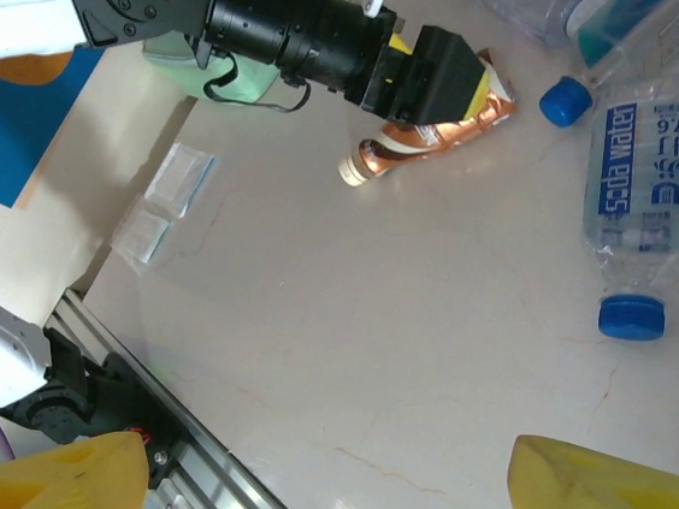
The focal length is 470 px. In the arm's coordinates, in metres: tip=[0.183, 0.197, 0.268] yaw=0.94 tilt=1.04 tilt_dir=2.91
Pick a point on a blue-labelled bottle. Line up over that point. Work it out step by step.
Blue-labelled bottle: at (648, 167)
Going straight down, the gripper lands at: (555, 497)
Offset right in the image: about 0.092 m
Offset up in the image: about 0.171 m
Image right, in the arm's axes = (cos(yaw), sin(yaw)) = (cos(0.94), sin(0.94)) = (0.590, 0.808)
Image up, in the arm's axes = (-sin(yaw), cos(yaw)) = (-0.808, 0.590)
Move = offset right * image right + offset up * image up = 0.092 * (0.590, 0.808) + 0.171 * (-0.808, 0.590) = (-0.084, 0.175) m
New position = tip + move = (0.183, 0.197) + (-0.084, 0.175) = (0.099, 0.372) m
Length of the move = sqrt((-0.084)^2 + 0.175^2) = 0.194 m
Lined up before moving (within 0.02 m)? 0.194 >= 0.02, so no
